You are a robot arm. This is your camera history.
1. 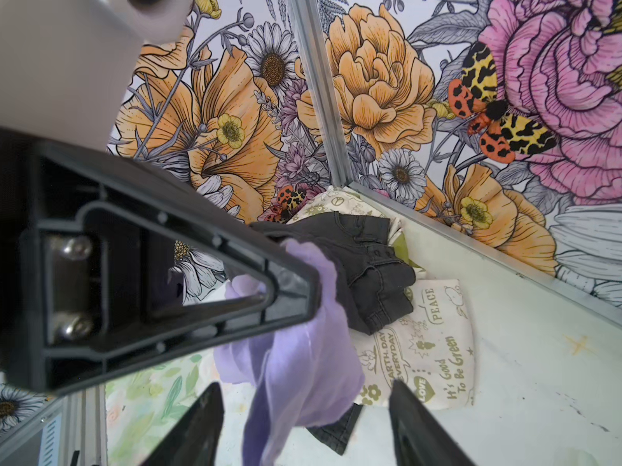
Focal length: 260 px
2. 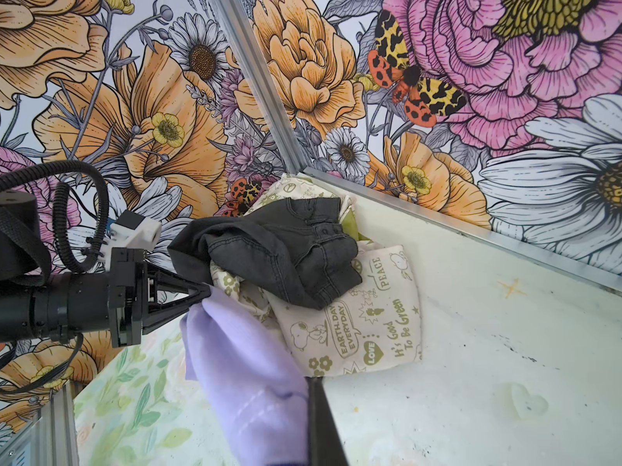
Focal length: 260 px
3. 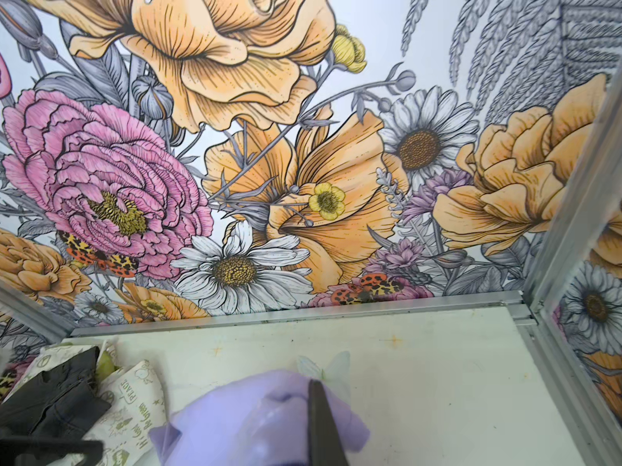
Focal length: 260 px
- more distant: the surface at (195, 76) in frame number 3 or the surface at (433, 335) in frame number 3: The surface at (433, 335) in frame number 3.
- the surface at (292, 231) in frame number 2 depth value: 0.416 m.
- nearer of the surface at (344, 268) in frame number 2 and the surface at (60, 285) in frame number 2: The surface at (60, 285) in frame number 2.
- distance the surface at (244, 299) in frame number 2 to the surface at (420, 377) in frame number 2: 0.255 m.
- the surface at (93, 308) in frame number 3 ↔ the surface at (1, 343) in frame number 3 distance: 0.219 m.
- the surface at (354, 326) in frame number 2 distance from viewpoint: 0.368 m.
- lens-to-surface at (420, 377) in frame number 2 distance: 0.340 m.
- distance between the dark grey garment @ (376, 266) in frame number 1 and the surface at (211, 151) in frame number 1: 0.391 m.
